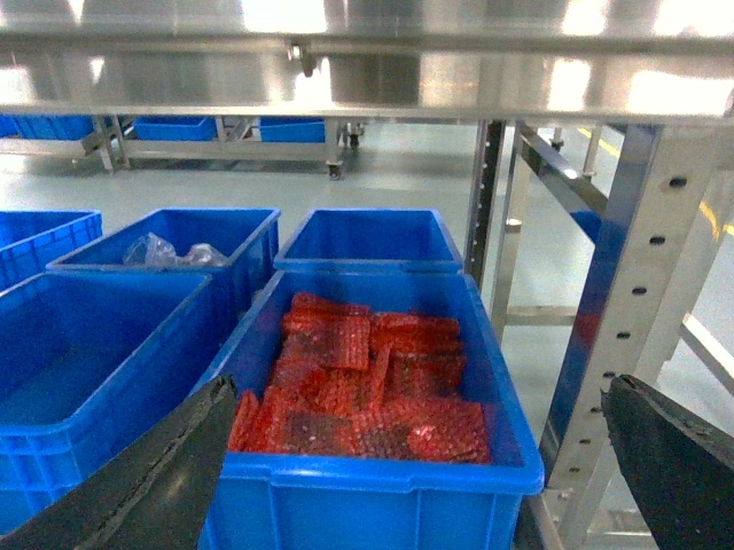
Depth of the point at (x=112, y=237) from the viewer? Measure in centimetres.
~104.1 cm

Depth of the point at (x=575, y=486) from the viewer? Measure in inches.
~21.5 in

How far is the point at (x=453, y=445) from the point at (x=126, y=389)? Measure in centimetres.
~38.0 cm

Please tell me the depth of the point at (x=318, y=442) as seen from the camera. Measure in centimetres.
~51.4 cm

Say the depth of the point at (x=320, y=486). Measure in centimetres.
~38.9 cm

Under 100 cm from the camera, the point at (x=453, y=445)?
yes

